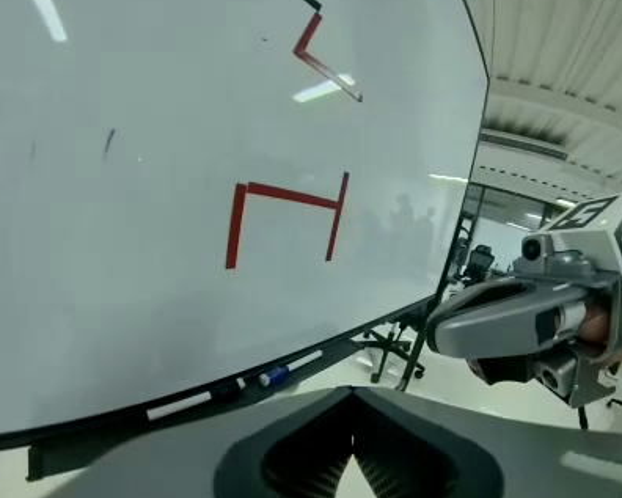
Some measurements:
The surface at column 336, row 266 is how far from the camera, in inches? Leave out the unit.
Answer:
14
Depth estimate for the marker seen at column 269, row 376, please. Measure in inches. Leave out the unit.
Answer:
11
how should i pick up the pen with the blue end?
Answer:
grip it gently around the middle of its barrel and lift it straight up off the ledge.
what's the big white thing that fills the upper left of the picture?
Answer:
that's a whiteboard.
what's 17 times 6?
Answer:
17 times 6 is 102.
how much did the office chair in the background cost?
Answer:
i can't tell what the chair cost just from a photo.
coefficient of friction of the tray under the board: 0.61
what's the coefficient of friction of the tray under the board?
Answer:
it's 0.61.
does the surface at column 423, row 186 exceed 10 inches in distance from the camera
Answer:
Yes.
